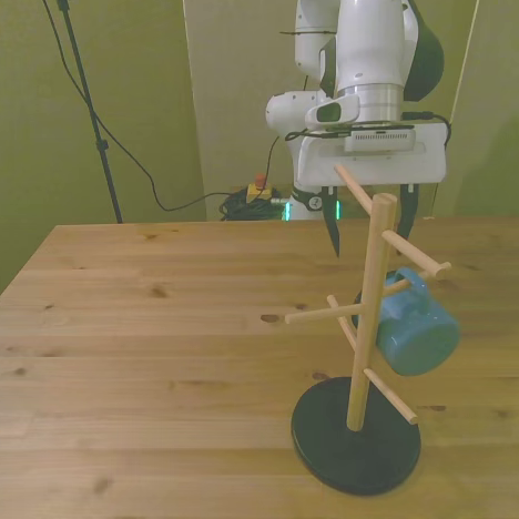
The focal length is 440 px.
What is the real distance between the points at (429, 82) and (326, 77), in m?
0.152
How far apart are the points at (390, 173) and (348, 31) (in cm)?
18.8
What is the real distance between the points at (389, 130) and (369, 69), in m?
0.081
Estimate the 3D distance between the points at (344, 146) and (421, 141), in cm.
10.2
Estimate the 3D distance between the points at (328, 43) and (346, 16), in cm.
5.8
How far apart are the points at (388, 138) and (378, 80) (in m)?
0.074
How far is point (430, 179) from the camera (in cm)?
58.2
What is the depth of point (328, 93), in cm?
65.4
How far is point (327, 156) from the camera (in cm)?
58.7
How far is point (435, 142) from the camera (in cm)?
57.3
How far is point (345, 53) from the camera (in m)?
0.558
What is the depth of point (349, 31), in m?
0.548
